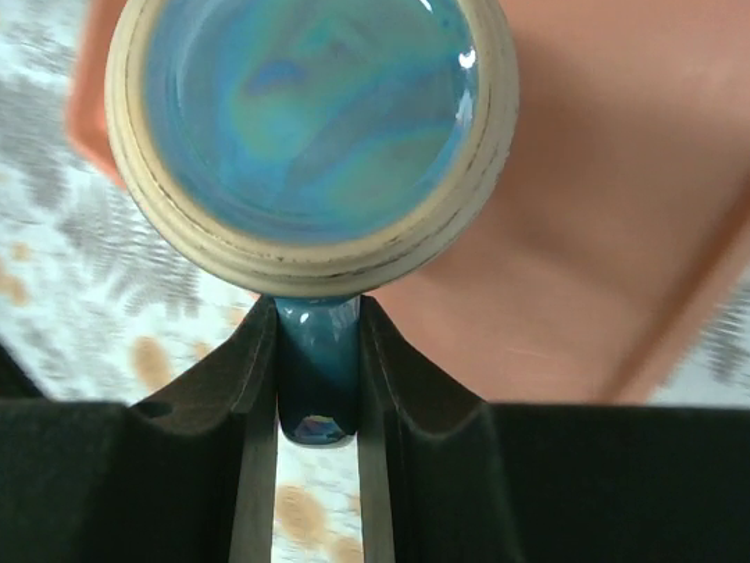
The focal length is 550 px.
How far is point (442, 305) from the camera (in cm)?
24.8
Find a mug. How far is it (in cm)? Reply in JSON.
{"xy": [313, 89], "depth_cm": 10.4}
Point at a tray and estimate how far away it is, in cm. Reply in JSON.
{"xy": [624, 221], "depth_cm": 20.4}
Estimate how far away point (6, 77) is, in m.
0.443
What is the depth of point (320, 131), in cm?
10.4
